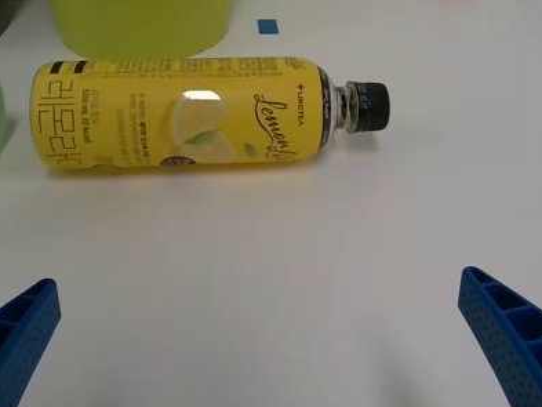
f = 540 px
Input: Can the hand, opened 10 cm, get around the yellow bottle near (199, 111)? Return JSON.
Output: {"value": true}
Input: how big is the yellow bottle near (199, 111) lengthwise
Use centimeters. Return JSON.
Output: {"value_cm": 20.5}
